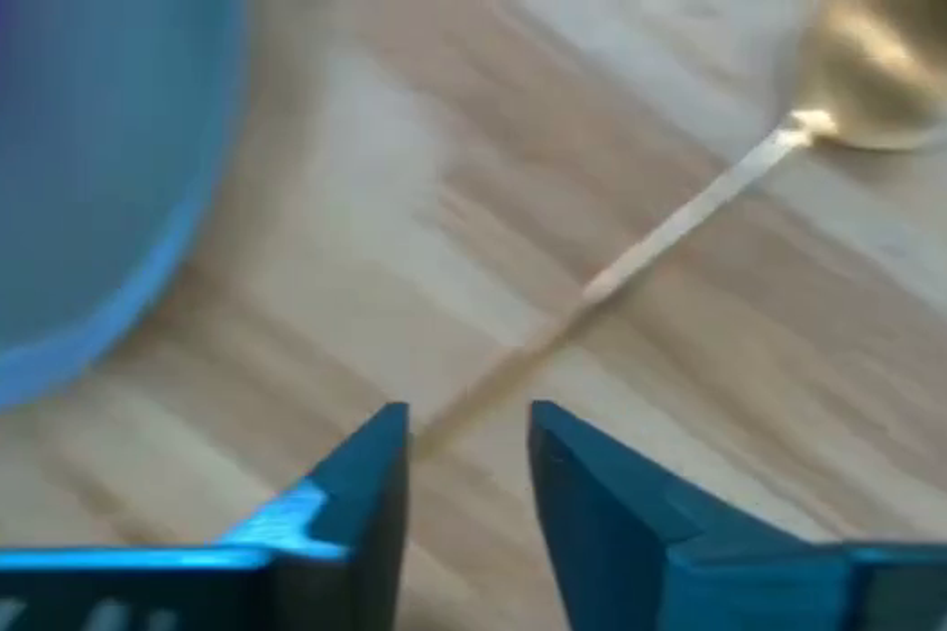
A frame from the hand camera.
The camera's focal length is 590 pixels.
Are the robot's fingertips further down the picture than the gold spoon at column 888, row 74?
yes
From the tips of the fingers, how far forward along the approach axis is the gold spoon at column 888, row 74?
6.2 cm
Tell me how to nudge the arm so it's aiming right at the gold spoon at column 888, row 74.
10.7 cm right, 6.4 cm up
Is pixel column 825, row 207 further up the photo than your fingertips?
yes
